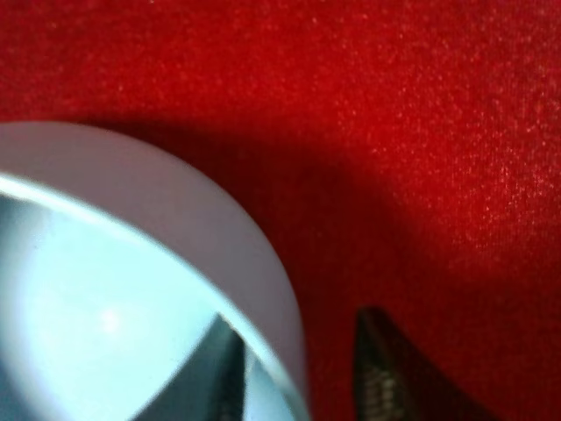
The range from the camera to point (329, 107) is 5 inches.
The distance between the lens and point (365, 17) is 5 inches.
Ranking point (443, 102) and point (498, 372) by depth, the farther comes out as point (498, 372).
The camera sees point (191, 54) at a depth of 5 inches.
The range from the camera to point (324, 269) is 5 inches.
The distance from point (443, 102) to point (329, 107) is 1 inch.
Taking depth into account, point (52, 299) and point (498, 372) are 5 inches apart.
